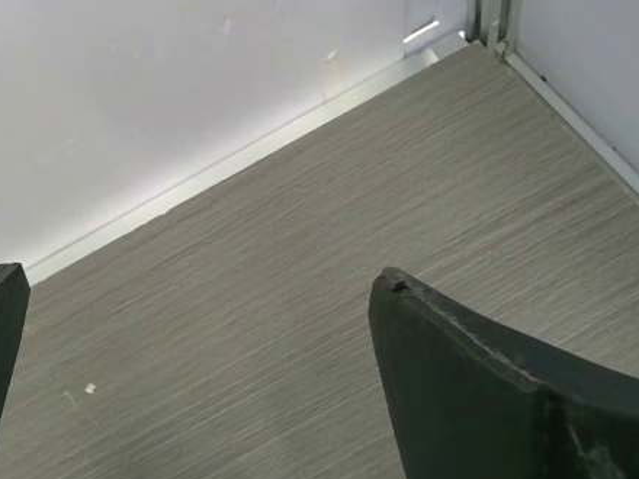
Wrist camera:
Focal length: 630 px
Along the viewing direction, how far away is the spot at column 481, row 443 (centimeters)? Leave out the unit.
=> 9.7
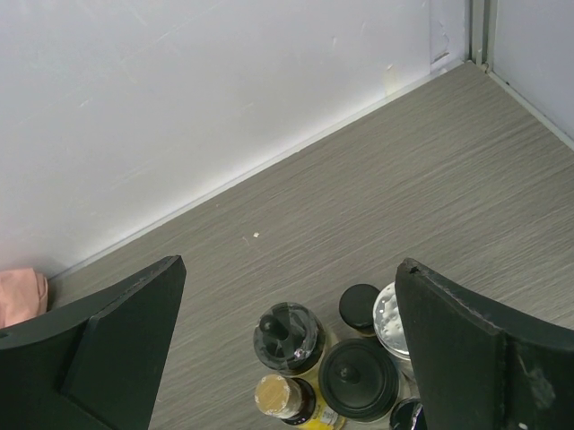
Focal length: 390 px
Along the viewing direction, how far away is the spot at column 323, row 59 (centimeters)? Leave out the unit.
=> 52.9
